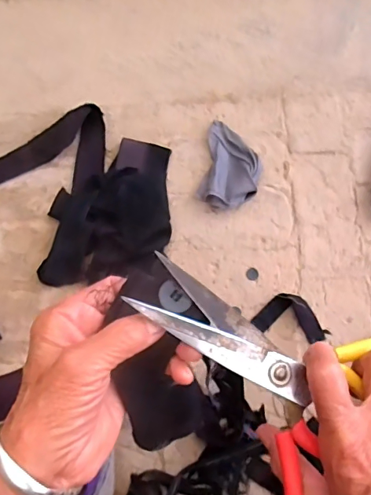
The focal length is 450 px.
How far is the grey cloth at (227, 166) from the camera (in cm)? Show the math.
Endpoints: (221, 121), (221, 210)
Physical size ≈ 16.7 cm
Size in the image = 210 - 121 = 89 px
Distance = focal length × physical size / size in the image = 450 × 16.7 / 89 = 84.4 cm
